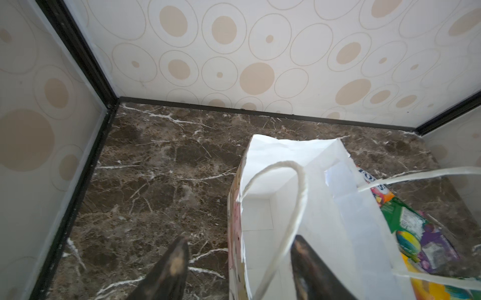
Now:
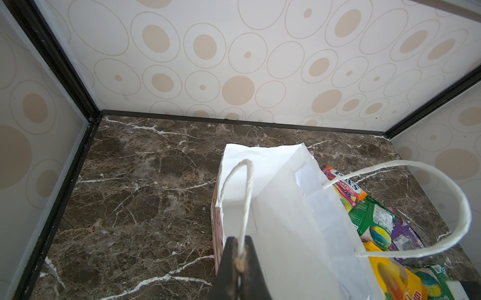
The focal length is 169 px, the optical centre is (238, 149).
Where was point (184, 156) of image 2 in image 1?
[199, 146]
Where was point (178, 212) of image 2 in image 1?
[193, 203]
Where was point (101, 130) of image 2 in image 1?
[119, 117]
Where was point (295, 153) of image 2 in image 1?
[327, 149]
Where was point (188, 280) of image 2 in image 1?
[201, 271]
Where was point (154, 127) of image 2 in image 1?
[170, 116]
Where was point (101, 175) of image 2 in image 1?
[119, 162]
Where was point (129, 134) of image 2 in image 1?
[146, 122]
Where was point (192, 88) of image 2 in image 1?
[209, 75]
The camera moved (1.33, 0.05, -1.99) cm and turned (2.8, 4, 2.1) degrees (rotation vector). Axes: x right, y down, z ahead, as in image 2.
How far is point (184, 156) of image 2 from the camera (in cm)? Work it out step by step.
Same point in image 1: (199, 146)
Lens distortion: small
Corrected for the turn = (199, 146) rotated by (-2.8, -4, -2.1) degrees = (186, 156)
Shift in x = 186 - 184 = 2 px, too small to triangulate
Estimated depth: about 48.5 cm
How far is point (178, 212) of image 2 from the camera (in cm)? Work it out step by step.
Same point in image 1: (193, 203)
Lens distortion: small
Corrected for the turn = (193, 203) rotated by (-2.8, -4, -2.1) degrees = (181, 215)
Shift in x = 181 - 178 = 3 px, too small to triangulate
Estimated depth: about 40.6 cm
